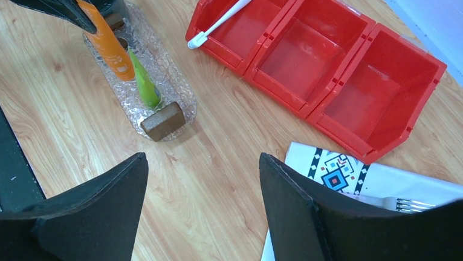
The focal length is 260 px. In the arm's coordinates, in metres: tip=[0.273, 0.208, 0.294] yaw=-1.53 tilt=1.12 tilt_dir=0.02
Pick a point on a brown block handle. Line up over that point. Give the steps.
Brown block handle: at (161, 121)
Where the gripper would land: (195, 182)
Gap right in the picture ≈ -0.046 m
Gap up in the picture ≈ 0.078 m
Picture right, in the arm's axes = (cos(yaw), sin(yaw)) = (cos(-1.53), sin(-1.53)) = (0.041, -0.999)
Picture up, in the arm's axes = (-sin(yaw), cos(yaw)) = (0.999, 0.041)
Move = gap right × picture right + gap up × picture up = -0.046 × (0.041, -0.999) + 0.078 × (0.999, 0.041) = (0.076, 0.049) m
Goal = tip + move = (0.273, 0.208) + (0.076, 0.049) = (0.349, 0.257) m
Distance to move = √(0.076² + 0.049²) = 0.090 m
Lined up already (within 0.02 m)? 0.090 ≥ 0.02, so no
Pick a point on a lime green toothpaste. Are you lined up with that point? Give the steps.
Lime green toothpaste: at (145, 81)
Where the gripper would land: (195, 182)
Gap right in the picture ≈ -0.059 m
Gap up in the picture ≈ 0.110 m
Picture right, in the arm's axes = (cos(yaw), sin(yaw)) = (cos(-1.53), sin(-1.53)) = (0.041, -0.999)
Picture up, in the arm's axes = (-sin(yaw), cos(yaw)) = (0.999, 0.041)
Move = gap right × picture right + gap up × picture up = -0.059 × (0.041, -0.999) + 0.110 × (0.999, 0.041) = (0.107, 0.063) m
Goal = tip + move = (0.273, 0.208) + (0.107, 0.063) = (0.380, 0.271) m
Distance to move = √(0.107² + 0.063²) = 0.124 m
Lined up (within 0.02 m)? 0.124 ≥ 0.02, so no
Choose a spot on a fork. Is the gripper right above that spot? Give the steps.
Fork: at (410, 203)
Where the gripper would land: (195, 182)
Gap right in the picture ≈ 0.339 m
Gap up in the picture ≈ -0.035 m
Picture right, in the arm's axes = (cos(yaw), sin(yaw)) = (cos(-1.53), sin(-1.53)) = (0.041, -0.999)
Picture up, in the arm's axes = (-sin(yaw), cos(yaw)) = (0.999, 0.041)
Move = gap right × picture right + gap up × picture up = 0.339 × (0.041, -0.999) + (-0.035) × (0.999, 0.041) = (-0.021, -0.340) m
Goal = tip + move = (0.273, 0.208) + (-0.021, -0.340) = (0.252, -0.132) m
Distance to move = √((-0.021)² + (-0.340)²) = 0.341 m
Lined up (within 0.02 m)? 0.341 ≥ 0.02, so no
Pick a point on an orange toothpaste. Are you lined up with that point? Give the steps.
Orange toothpaste: at (110, 45)
Where the gripper would land: (195, 182)
Gap right in the picture ≈ -0.092 m
Gap up in the picture ≈ 0.140 m
Picture right, in the arm's axes = (cos(yaw), sin(yaw)) = (cos(-1.53), sin(-1.53)) = (0.041, -0.999)
Picture up, in the arm's axes = (-sin(yaw), cos(yaw)) = (0.999, 0.041)
Move = gap right × picture right + gap up × picture up = -0.092 × (0.041, -0.999) + 0.140 × (0.999, 0.041) = (0.136, 0.098) m
Goal = tip + move = (0.273, 0.208) + (0.136, 0.098) = (0.409, 0.306) m
Distance to move = √(0.136² + 0.098²) = 0.168 m
Lined up (within 0.02 m)? 0.168 ≥ 0.02, so no
